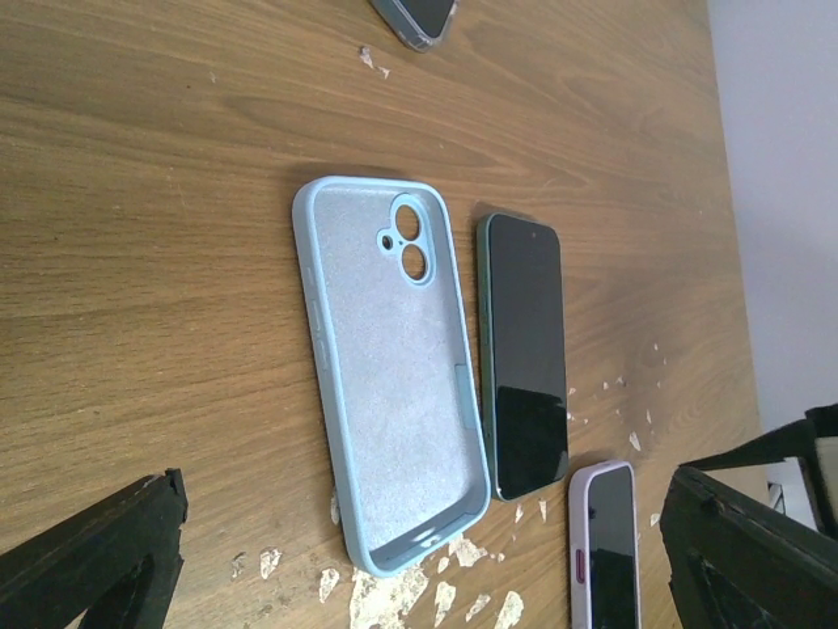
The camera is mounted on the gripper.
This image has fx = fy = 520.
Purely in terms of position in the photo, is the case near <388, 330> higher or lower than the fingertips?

Higher.

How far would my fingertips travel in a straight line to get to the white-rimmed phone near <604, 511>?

26.3 cm.

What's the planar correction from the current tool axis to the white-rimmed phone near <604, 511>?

11.5 cm to the right, 17.1 cm down.

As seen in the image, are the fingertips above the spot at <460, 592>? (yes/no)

Yes.

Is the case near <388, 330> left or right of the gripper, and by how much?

1.3 cm to the left.

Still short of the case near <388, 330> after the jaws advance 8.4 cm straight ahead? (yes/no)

Yes.

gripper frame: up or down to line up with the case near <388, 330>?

Down.

